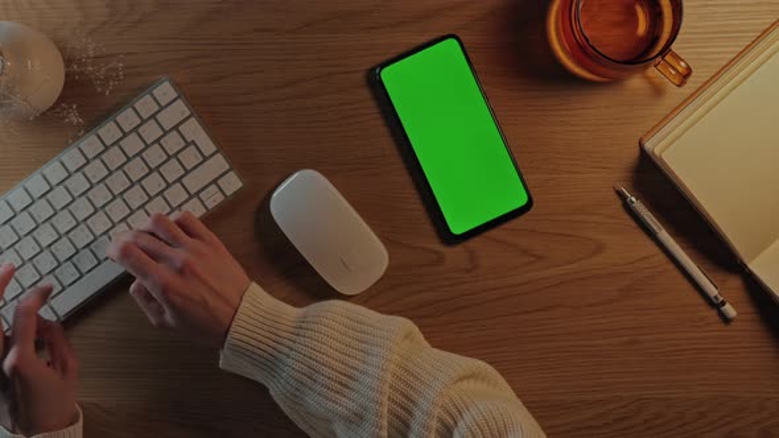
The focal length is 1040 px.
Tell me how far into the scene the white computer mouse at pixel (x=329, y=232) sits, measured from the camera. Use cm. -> Approximately 86 cm.
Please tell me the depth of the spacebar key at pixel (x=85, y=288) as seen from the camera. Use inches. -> That's 34 in.
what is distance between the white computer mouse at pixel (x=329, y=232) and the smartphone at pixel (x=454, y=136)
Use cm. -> I'd say 13 cm.
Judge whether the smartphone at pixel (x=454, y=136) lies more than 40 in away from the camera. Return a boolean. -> false
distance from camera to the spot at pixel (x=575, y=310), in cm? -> About 88 cm.
